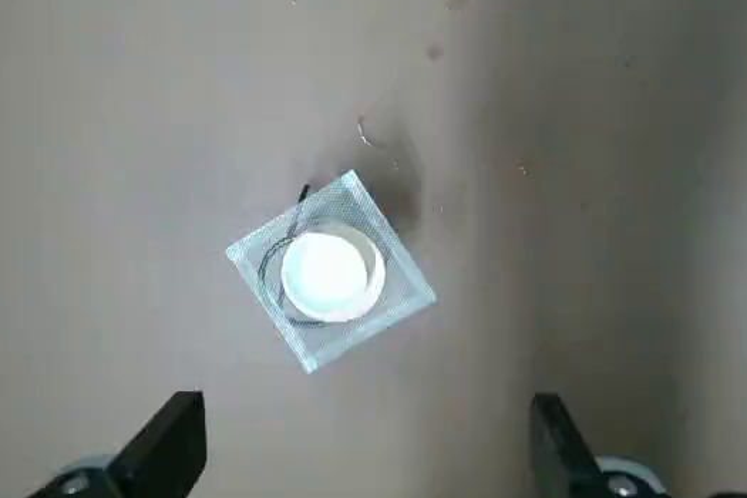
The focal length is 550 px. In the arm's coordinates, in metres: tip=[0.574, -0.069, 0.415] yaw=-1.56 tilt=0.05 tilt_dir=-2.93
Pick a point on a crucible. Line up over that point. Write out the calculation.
Crucible: pixel (329, 271)
Where the gripper would land: (395, 200)
Offset right in the image ≈ -0.049 m
Offset up in the image ≈ -0.035 m
Image right, in the arm's axes = (cos(yaw), sin(yaw)) = (cos(-1.56), sin(-1.56)) = (0.011, -1.000)
Image up, in the arm's axes = (-sin(yaw), cos(yaw)) = (1.000, 0.011)
Move = offset right * image right + offset up * image up = -0.049 * (0.011, -1.000) + (-0.035) * (1.000, 0.011) = (-0.036, 0.049) m
Target = tip + move = (0.574, -0.069) + (-0.036, 0.049) = (0.538, -0.020) m
Length of the move = sqrt((-0.036)^2 + 0.049^2) = 0.061 m
Already lined up (within 0.02 m)? 0.061 >= 0.02, so no
